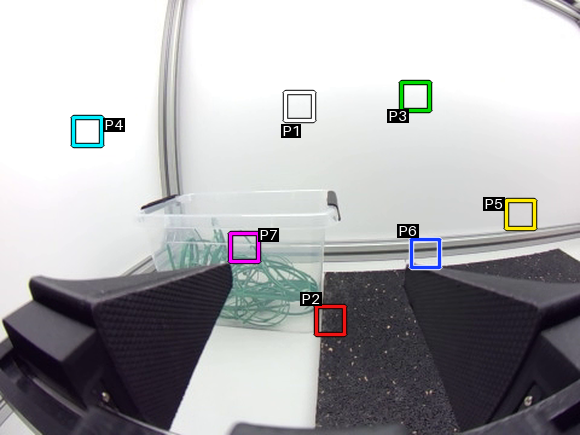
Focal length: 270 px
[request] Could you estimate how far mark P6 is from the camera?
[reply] ~22.7 inches
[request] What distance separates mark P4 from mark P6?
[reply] ~29.5 inches
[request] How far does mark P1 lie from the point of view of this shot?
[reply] ~23.0 inches
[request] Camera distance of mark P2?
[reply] ~14.6 inches
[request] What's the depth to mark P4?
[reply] ~15.0 inches
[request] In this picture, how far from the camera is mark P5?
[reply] ~21.9 inches
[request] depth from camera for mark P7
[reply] ~13.2 inches
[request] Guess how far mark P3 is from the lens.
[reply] ~21.2 inches
